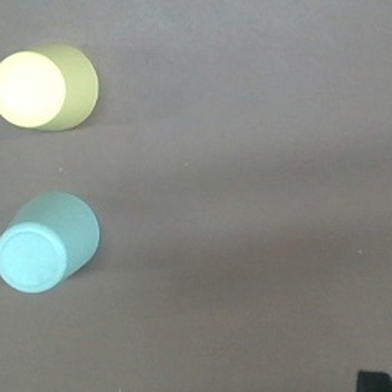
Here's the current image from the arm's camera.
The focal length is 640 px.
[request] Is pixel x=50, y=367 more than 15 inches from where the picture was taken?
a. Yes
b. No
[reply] a
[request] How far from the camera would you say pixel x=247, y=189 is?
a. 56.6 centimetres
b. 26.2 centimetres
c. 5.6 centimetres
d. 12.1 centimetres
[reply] a
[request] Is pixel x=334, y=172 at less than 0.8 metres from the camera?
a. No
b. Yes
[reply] b
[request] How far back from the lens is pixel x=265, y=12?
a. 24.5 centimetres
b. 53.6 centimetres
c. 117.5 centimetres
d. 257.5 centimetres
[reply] b
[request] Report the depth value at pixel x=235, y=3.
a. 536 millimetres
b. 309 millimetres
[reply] a
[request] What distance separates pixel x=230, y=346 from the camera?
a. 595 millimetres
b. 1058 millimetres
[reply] a
